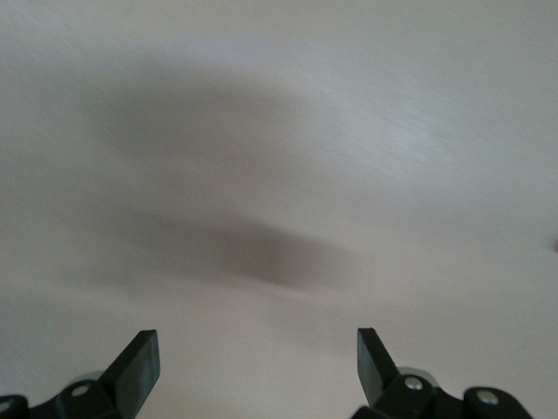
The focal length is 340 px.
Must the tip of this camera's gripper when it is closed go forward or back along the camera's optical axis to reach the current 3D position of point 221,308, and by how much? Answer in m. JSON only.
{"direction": "forward", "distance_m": 0.050}

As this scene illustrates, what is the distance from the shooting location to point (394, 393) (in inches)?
3.92

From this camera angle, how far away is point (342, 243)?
0.202 m

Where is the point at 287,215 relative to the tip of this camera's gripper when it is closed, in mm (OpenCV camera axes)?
(14, -57, 33)

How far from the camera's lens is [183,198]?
0.632ft

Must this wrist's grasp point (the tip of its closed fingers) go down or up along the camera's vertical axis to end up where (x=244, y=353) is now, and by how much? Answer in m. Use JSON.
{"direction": "down", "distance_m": 0.035}

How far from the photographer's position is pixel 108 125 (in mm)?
181

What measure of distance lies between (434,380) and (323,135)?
18.3 cm

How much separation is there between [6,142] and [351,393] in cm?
26.3

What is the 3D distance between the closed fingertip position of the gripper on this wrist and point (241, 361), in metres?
0.075

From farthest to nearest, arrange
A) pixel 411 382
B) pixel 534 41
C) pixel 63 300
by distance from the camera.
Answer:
pixel 63 300
pixel 534 41
pixel 411 382

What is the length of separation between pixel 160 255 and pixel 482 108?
0.200 metres

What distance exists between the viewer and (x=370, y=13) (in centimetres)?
16.8

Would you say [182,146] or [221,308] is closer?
[182,146]

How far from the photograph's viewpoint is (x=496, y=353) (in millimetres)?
225

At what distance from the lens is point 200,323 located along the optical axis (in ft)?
0.708

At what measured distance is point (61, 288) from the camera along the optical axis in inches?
8.17

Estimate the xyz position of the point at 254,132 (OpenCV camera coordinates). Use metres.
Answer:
(-0.015, -0.043, 0.184)

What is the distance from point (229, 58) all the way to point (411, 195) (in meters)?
0.125

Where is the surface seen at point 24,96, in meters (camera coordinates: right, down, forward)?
(-0.135, -0.060, 0.176)

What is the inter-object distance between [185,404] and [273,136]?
19.2 cm

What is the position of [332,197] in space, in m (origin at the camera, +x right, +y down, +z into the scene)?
(0.030, -0.008, 0.195)

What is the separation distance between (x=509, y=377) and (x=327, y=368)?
12.6 cm

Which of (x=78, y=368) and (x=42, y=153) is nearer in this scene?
(x=42, y=153)

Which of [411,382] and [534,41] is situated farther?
[534,41]

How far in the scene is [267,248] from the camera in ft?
0.664

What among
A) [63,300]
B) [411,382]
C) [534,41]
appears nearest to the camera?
[411,382]
